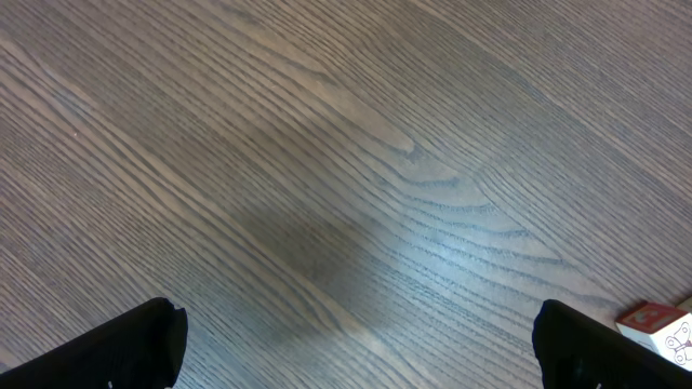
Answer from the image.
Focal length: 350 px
**Compute the depth of the spot at pixel (384, 202) in camera coordinates. Give it in millimeters. Tell me briefly.**
Looks like 249 mm.

**How far off is the spot at pixel (384, 202) from the spot at pixel (282, 256), in millimeters? Answer in a sentence.**
I get 80 mm.

**How far apart, point to point, are the spot at pixel (72, 68) and the spot at pixel (368, 183), in millimeters? Tell me briefly.**
228 mm

**How much distance separates the camera from the spot at pixel (368, 183), in millimeters? Answer in a sentence.**
The camera is 250 mm from the spot at pixel (368, 183).

**What is the Euclidean distance between the spot at pixel (203, 95) and the spot at pixel (450, 340), in millimeters? Tell me briefly.**
246 mm or so.

**The spot at pixel (282, 256) — depth, in millimeters? Answer in a sentence.**
I'd estimate 243 mm.

